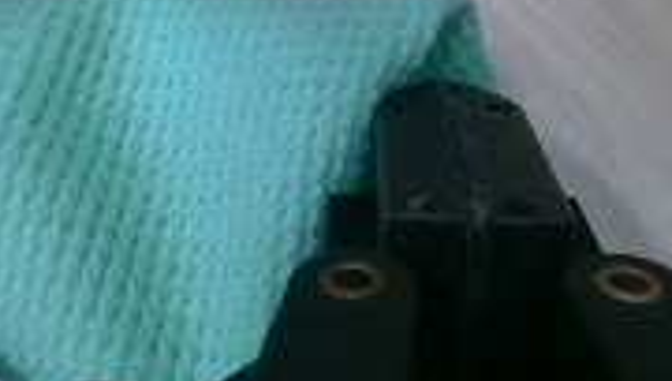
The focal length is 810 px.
> Could you check if the green cloth @ [132, 147] is closer to the camera than 14 cm? True or false?
True.
> The spot at pixel [606, 110] or the spot at pixel [580, 326], farther from camera?
spot at pixel [606, 110]
> Is the spot at pixel [629, 296] less than 4 cm out from the lens? True or false?
False.
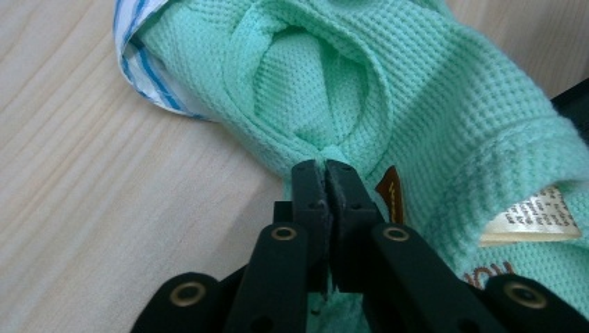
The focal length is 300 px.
> Could you check if the spot at pixel [147, 308] is closer to the camera than 4 cm? True or false?
False.
> The spot at pixel [379, 101] or the spot at pixel [527, 58], farther from camera?
spot at pixel [527, 58]
> Is the green cloth @ [388, 89] less than 13 cm out from the lens? True or false?
True.
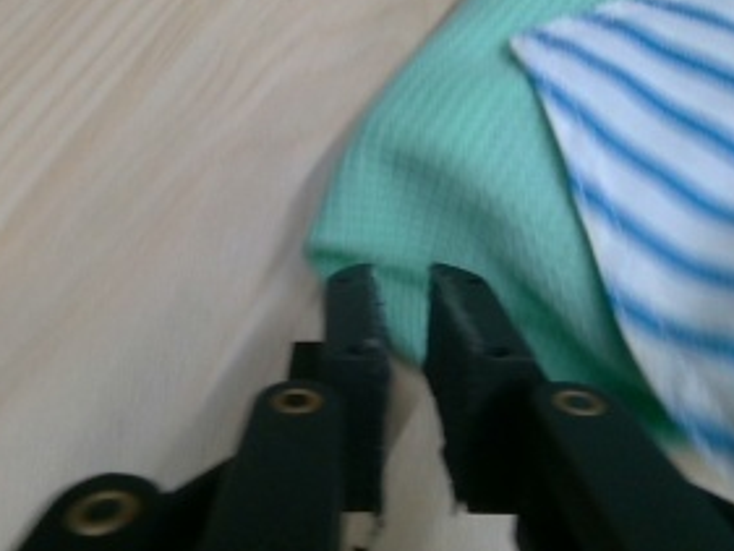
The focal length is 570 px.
> Could you check if the spot at pixel [722, 484] is closer to the camera than 20 cm? True or false?
True.
> The spot at pixel [612, 66] or the green hem @ [427, 186], farther from camera?
spot at pixel [612, 66]
> Is the spot at pixel [419, 105] less than 5 cm out from the lens? True or false?
False.
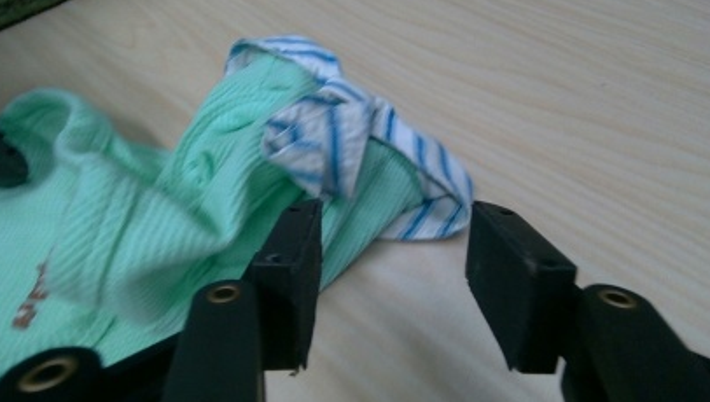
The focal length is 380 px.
> Could you check if the green fabric @ [119, 228] is closer to the camera than 7.9 cm? True or false?
False.
> The spot at pixel [44, 74] or the spot at pixel [137, 196], farther from camera?
spot at pixel [44, 74]
> Is the spot at pixel [628, 48] less than 45 cm out from the lens? True or false?
True.
